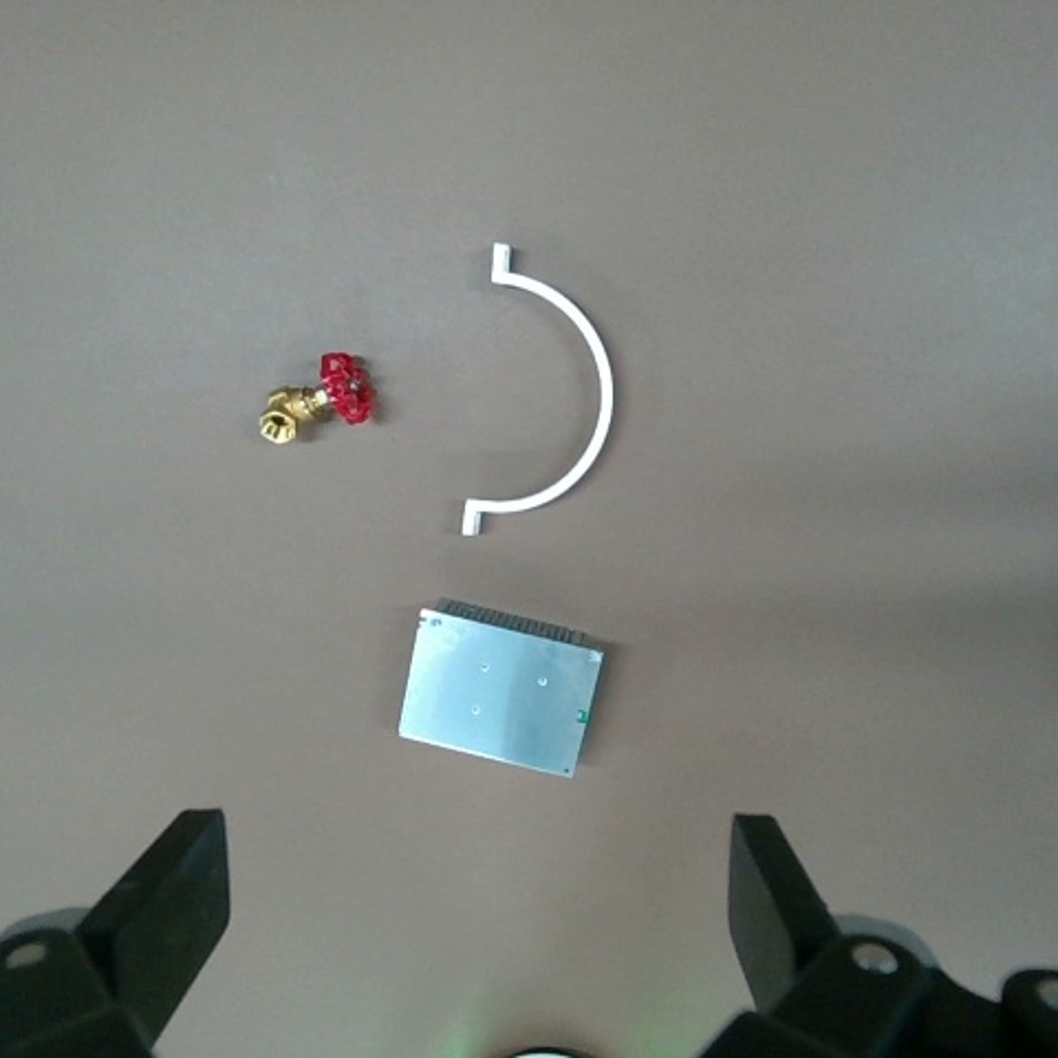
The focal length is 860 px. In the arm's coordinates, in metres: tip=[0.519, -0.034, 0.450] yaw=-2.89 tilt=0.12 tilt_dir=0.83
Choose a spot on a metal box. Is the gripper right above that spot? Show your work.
Metal box: at (503, 684)
Going straight down, the gripper lands at: (579, 528)
Gap right in the picture: about -0.053 m
Gap up in the picture: about -0.105 m
Picture right, in the arm's axes = (cos(yaw), sin(yaw)) = (cos(-2.89), sin(-2.89)) = (-0.969, -0.249)
Picture up, in the arm's axes = (-sin(yaw), cos(yaw)) = (0.249, -0.969)
Move = gap right * picture right + gap up * picture up = -0.053 * (-0.969, -0.249) + (-0.105) * (0.249, -0.969) = (0.025, 0.115) m
New position = tip + move = (0.519, -0.034) + (0.025, 0.115) = (0.544, 0.081) m
Distance to move = sqrt(0.025^2 + 0.115^2) = 0.118 m
Lined up (within 0.02 m)? 0.118 >= 0.02, so no
